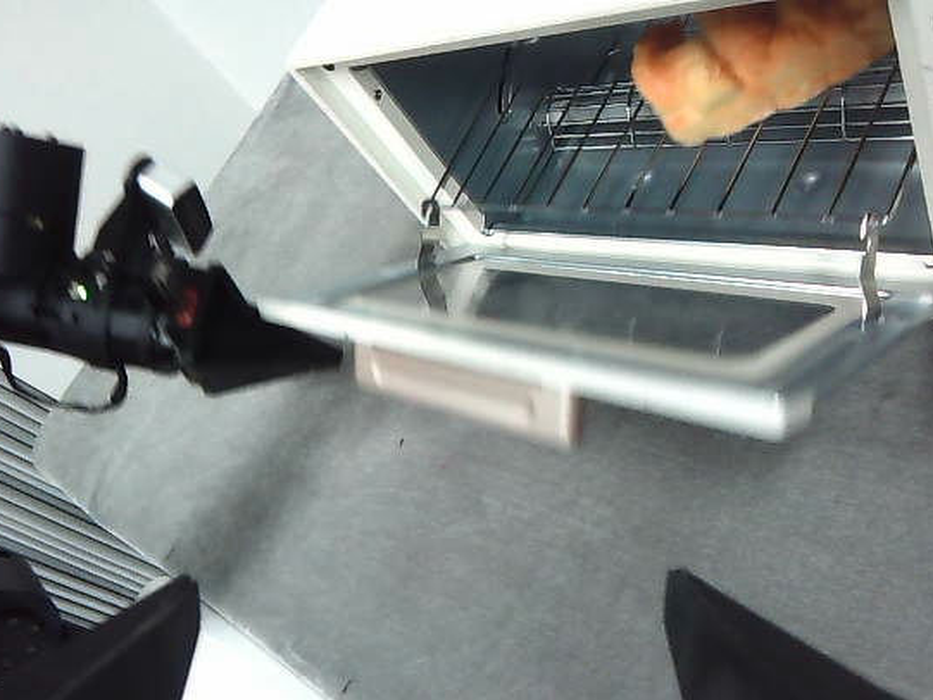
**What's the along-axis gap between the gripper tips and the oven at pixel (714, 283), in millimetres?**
302 millimetres

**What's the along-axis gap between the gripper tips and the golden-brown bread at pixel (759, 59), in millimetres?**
214 millimetres

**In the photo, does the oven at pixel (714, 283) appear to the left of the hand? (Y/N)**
N

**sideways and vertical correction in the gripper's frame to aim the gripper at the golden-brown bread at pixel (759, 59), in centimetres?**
12.2 centimetres right, 8.9 centimetres up

